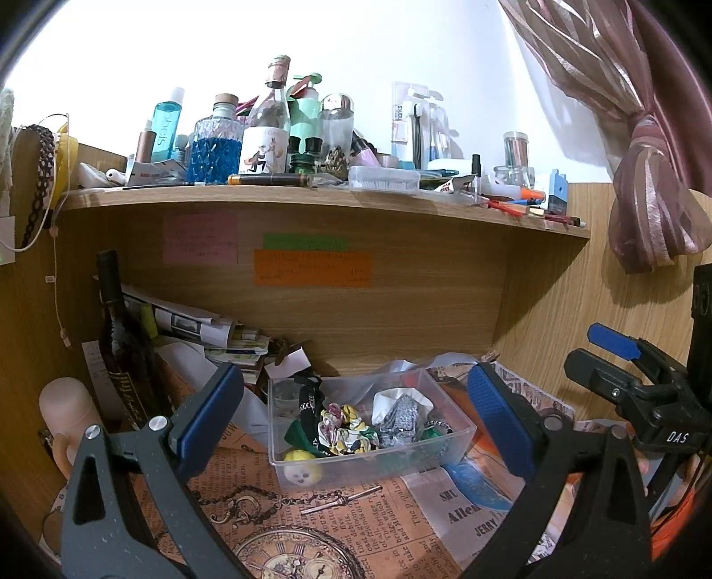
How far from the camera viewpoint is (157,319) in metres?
0.30

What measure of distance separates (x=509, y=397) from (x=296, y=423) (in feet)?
1.06

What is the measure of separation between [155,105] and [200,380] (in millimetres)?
392

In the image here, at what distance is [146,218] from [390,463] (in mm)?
538

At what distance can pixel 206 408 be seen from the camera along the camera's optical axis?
0.244 ft

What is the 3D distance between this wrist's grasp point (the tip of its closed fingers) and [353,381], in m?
0.30

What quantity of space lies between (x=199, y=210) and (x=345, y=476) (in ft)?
1.48

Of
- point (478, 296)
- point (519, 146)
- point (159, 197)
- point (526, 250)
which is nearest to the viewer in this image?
point (159, 197)

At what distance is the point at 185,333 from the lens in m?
0.32

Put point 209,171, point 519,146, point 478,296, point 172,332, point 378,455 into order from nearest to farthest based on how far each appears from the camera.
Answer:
point 209,171 < point 378,455 < point 172,332 < point 519,146 < point 478,296

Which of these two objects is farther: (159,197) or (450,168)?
(450,168)

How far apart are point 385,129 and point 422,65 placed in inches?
7.62

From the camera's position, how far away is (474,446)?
13.67 inches

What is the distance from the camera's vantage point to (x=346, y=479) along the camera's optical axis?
0.872ft

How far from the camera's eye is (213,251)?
1.377 ft

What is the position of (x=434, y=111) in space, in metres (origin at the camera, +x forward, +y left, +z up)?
(0.394, -0.139, 0.309)

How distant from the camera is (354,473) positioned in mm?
264

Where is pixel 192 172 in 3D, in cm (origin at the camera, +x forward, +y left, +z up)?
(23.2, 17.3, 12.2)

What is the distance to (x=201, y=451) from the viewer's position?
0.07m

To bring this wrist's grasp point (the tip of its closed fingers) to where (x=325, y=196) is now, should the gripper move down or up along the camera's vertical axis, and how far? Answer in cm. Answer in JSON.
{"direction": "up", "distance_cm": 11.6}

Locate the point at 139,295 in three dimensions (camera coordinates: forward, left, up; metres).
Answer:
(0.287, 0.294, -0.010)

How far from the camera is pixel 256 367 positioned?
0.38m

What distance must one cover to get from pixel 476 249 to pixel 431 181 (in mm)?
302

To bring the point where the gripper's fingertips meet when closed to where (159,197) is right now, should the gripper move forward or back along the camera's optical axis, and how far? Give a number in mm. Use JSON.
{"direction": "forward", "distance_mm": 68}

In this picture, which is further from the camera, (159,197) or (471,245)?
(471,245)

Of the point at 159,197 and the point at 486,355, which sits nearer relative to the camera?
the point at 159,197

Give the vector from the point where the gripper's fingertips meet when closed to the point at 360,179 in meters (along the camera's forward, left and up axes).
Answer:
(0.093, -0.004, 0.128)
